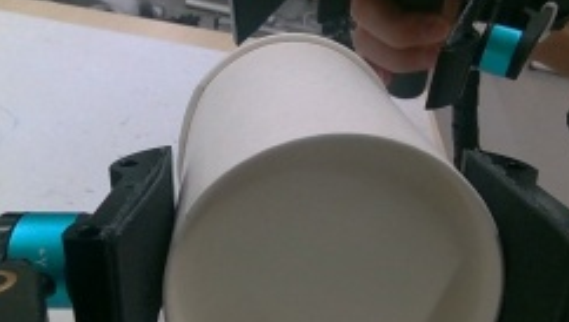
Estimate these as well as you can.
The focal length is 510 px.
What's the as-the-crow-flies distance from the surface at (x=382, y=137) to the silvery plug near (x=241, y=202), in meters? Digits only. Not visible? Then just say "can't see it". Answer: can't see it
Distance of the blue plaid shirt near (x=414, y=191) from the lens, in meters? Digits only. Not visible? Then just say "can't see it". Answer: can't see it
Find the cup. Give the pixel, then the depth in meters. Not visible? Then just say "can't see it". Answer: (x=325, y=252), 0.08 metres
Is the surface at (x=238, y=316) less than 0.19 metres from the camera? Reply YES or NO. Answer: YES
